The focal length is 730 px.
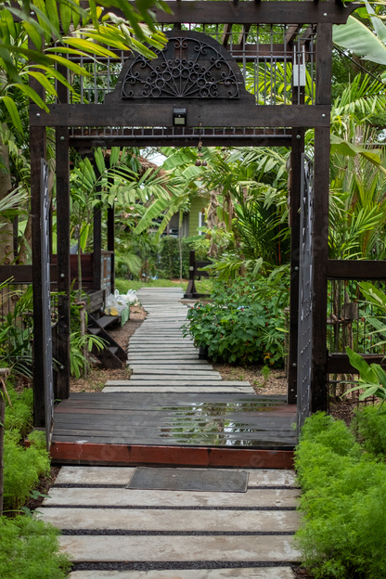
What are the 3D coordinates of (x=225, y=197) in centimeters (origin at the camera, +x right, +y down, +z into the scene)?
(50, -141, 1120)

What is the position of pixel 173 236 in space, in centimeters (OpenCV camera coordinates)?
(-74, -207, 2830)

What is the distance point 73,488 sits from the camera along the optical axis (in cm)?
453

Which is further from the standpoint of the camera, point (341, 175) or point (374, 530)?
point (341, 175)

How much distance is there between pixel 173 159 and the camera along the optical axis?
12.4 meters

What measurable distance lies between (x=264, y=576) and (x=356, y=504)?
0.56 m

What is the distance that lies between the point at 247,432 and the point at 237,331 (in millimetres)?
3337

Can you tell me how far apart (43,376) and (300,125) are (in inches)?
95.7

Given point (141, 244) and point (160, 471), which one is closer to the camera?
point (160, 471)

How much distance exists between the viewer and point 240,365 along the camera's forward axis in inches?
344

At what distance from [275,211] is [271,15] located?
3.41 m

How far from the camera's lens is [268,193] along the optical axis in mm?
7595

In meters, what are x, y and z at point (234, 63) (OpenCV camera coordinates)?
(0.28, -1.51, 4.92)

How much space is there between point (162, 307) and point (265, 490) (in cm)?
1142

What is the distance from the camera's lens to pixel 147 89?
4.91 meters

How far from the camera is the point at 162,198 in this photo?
13564 mm

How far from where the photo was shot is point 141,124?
4.88 meters

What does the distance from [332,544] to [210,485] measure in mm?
1462

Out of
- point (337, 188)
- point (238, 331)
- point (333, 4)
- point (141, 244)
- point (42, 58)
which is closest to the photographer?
point (42, 58)

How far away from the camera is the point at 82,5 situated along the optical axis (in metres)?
3.97

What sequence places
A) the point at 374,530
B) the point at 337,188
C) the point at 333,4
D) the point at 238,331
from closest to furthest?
the point at 374,530 < the point at 333,4 < the point at 337,188 < the point at 238,331

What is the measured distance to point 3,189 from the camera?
7255 millimetres

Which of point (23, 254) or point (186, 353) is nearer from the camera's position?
point (23, 254)
